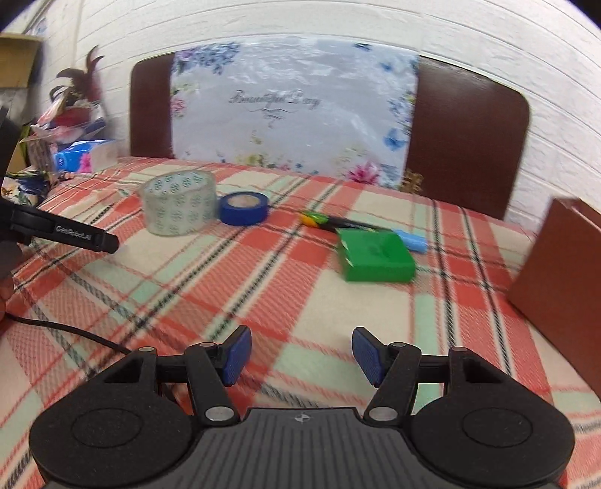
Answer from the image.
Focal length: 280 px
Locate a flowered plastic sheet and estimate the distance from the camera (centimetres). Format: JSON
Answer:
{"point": [289, 109], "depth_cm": 42.9}
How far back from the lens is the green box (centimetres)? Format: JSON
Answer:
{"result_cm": 22.9}
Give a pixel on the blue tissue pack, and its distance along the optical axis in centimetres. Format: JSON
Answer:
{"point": [85, 154], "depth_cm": 40.8}
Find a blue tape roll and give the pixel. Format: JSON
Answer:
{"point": [243, 208]}
